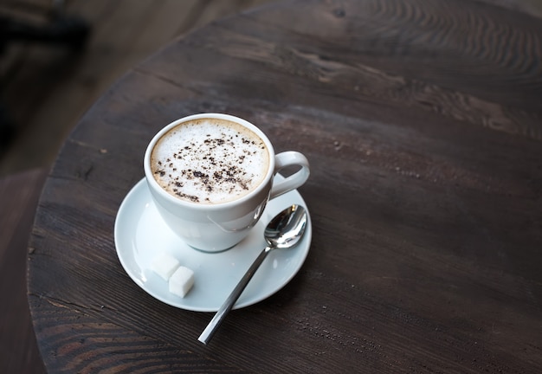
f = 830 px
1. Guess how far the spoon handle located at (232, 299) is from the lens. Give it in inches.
23.0
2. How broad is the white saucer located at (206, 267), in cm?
13.7
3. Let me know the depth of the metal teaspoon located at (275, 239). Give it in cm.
62.9
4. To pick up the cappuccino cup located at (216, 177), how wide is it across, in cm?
9.8
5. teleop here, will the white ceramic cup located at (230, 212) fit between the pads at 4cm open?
No.
